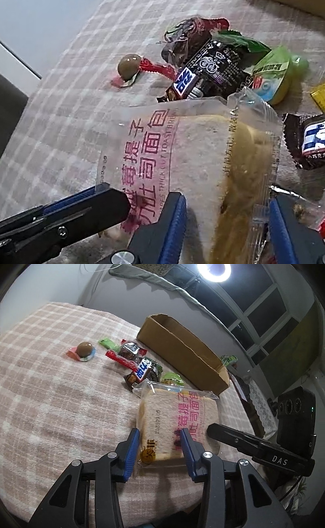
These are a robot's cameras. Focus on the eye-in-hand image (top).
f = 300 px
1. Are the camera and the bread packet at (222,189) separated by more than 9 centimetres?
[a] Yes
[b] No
[a]
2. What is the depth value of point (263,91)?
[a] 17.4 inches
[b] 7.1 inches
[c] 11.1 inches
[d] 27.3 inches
[b]
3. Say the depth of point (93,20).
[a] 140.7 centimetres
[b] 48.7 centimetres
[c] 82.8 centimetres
[b]
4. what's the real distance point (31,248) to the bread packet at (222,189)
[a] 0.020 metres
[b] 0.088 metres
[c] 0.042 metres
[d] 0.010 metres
[b]
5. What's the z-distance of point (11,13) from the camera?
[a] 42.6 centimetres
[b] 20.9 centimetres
[a]
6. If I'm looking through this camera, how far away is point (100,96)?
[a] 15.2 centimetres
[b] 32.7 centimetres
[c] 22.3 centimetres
[b]
